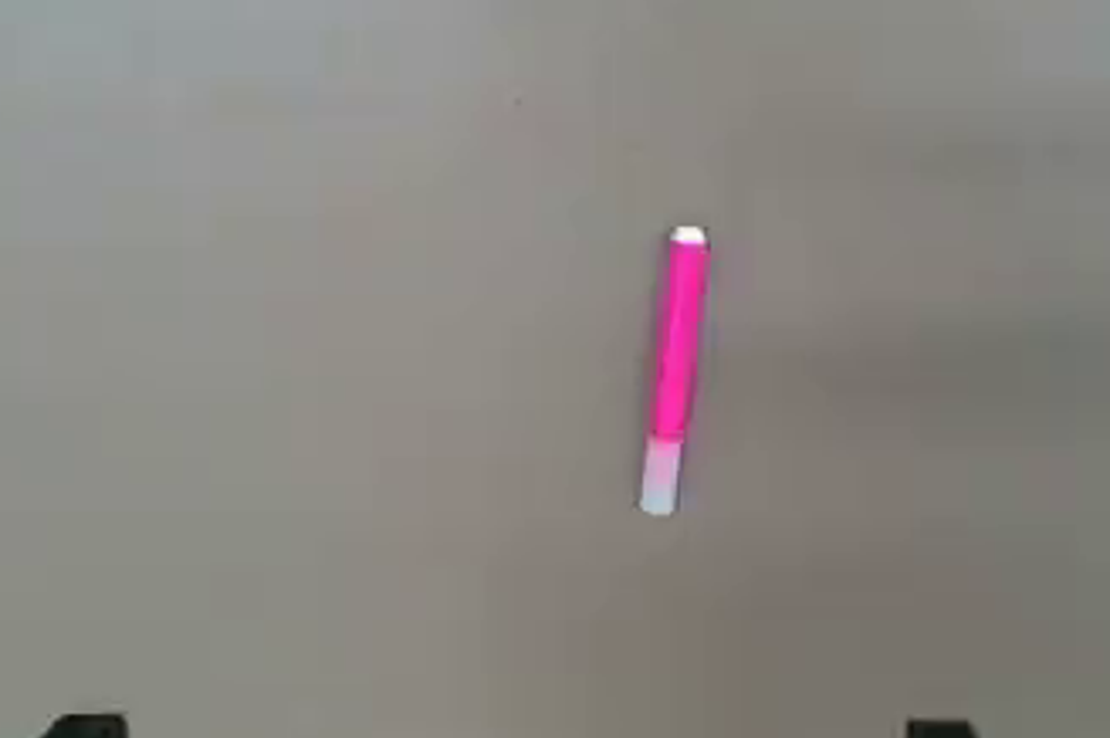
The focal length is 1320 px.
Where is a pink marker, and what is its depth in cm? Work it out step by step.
Position in the image: (692, 245)
Edge pixels: (656, 516), (692, 227)
Size in the image = √((692 - 656)² + (516 - 227)²) = 291 px
Actual size ≈ 13.5 cm
Depth = focal length · actual size / size in the image = 1320 · 13.5 / 291 = 61.2 cm
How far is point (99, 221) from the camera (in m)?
0.593
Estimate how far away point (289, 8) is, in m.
0.575
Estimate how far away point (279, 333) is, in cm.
60.3
